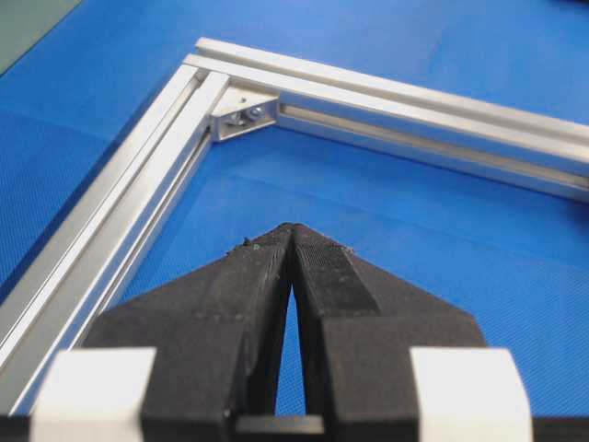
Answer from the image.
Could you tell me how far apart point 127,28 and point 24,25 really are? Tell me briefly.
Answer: The vector from point 127,28 to point 24,25 has a length of 6.7 cm.
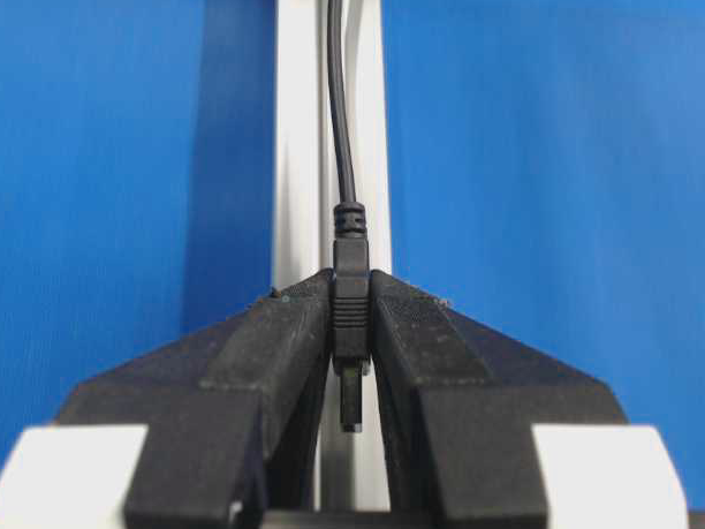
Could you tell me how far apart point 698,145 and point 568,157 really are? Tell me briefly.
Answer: The vector from point 698,145 to point 568,157 has a length of 4.6 cm.
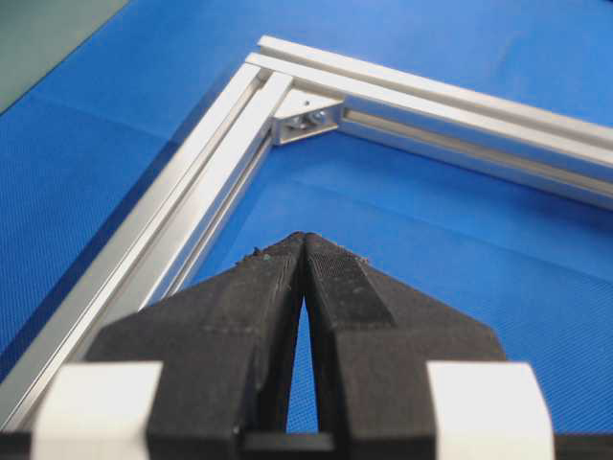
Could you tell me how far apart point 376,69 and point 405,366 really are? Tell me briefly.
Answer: The vector from point 376,69 to point 405,366 has a length of 27.9 cm.
